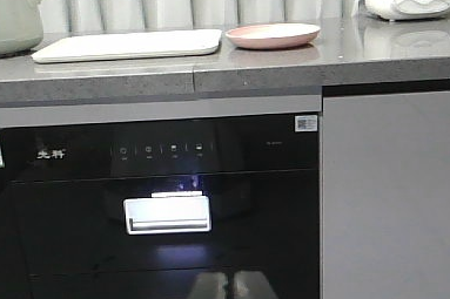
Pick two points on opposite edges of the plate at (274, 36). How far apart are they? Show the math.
Physical size ≈ 18.3 cm
Edge pixels: (227, 36), (315, 36)
Apparent size = 315 − 227 = 88 px
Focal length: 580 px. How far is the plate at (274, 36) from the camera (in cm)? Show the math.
Distance from the camera = focal length × physical size / apparent size = 580 × 18.3 / 88 = 120.6 cm
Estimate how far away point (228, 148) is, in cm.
108.6
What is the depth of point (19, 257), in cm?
118.2
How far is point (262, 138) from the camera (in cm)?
107.7
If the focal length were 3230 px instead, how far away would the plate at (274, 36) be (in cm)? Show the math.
Distance from the camera = focal length × physical size / apparent size = 3230 × 18.3 / 88 = 671.7 cm
